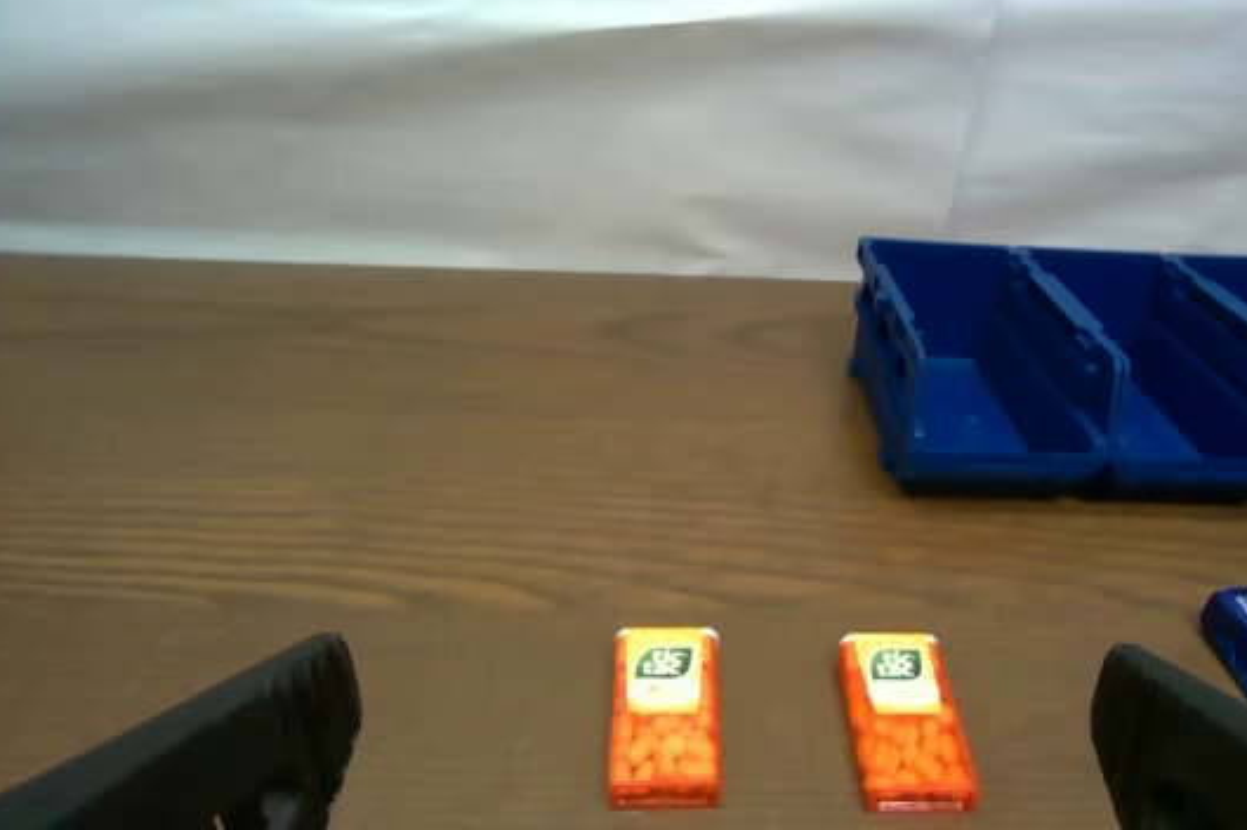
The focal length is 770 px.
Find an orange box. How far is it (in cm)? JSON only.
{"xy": [665, 720], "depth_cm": 26.6}
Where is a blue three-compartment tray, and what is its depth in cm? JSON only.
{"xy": [1069, 369], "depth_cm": 39.1}
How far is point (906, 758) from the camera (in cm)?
25.9
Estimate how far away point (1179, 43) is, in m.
0.522
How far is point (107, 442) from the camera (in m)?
0.396
